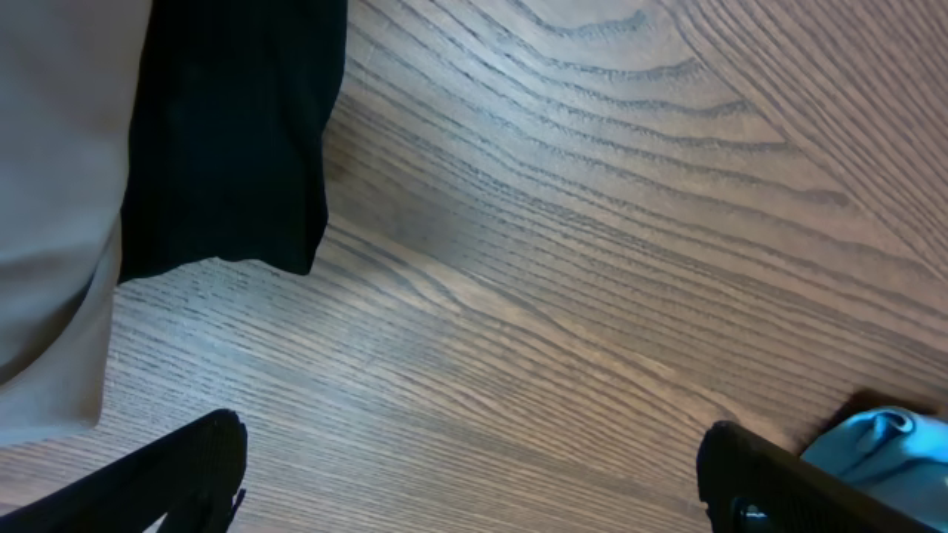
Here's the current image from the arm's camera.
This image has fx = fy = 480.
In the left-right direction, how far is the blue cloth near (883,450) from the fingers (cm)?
24.3 to the right
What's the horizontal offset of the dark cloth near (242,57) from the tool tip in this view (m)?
0.049 to the left
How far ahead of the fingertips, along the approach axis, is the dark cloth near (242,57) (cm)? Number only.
4.0
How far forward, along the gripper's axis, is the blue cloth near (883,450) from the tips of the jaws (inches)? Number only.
5.4
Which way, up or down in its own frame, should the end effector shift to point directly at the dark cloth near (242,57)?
up
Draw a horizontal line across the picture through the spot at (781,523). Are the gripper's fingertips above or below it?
above
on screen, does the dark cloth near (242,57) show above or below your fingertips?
above
